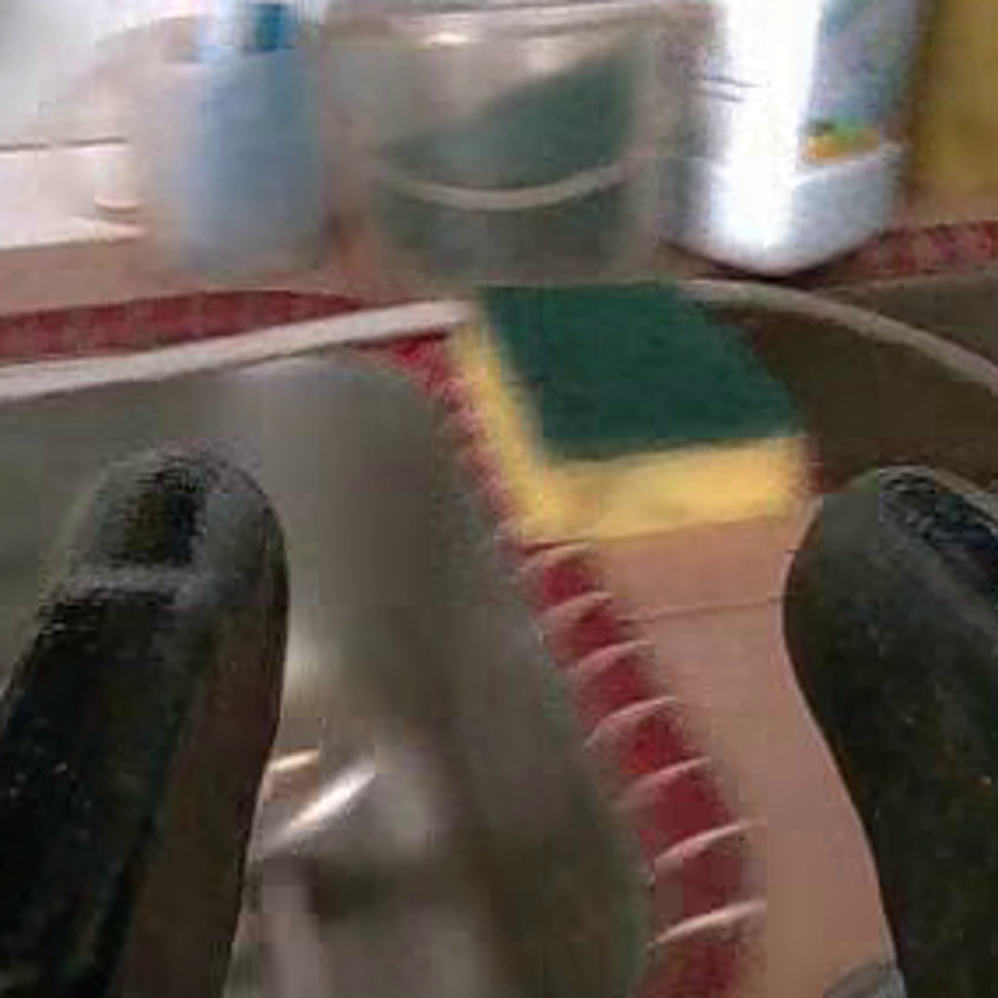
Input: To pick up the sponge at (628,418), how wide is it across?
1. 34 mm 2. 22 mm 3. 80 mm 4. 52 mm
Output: 3. 80 mm
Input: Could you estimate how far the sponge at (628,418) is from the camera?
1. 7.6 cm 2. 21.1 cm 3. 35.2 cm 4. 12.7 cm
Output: 3. 35.2 cm
